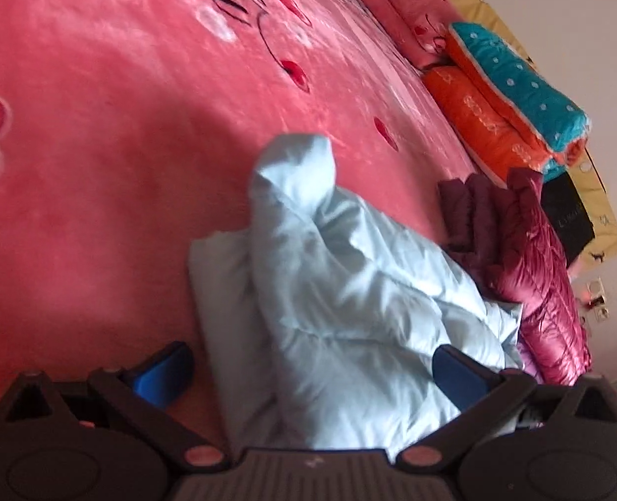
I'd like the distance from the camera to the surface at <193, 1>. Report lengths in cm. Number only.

25.0

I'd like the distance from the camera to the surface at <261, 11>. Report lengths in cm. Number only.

34.7

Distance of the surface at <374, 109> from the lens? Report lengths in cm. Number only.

49.2

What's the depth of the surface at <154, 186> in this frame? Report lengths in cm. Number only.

15.1

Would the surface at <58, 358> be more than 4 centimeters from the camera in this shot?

yep

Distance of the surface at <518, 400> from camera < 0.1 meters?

yep

